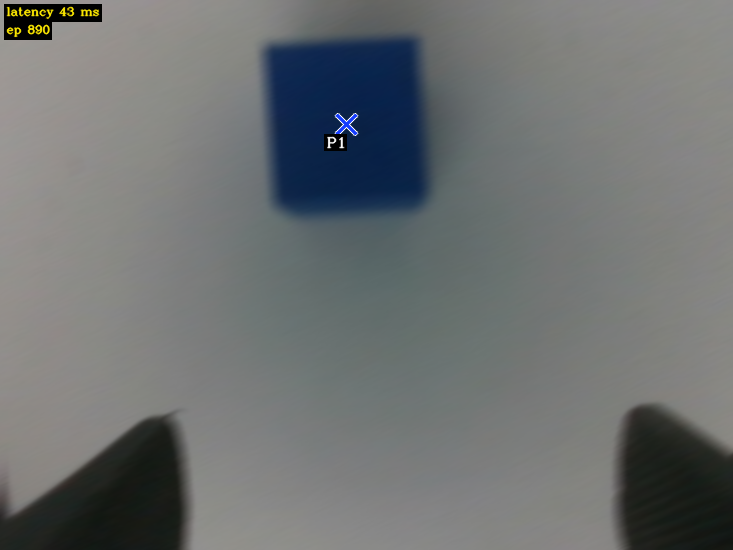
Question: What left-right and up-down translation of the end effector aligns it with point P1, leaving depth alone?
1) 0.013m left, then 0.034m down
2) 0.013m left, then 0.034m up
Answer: 2

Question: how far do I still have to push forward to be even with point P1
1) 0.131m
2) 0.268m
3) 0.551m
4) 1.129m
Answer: 1

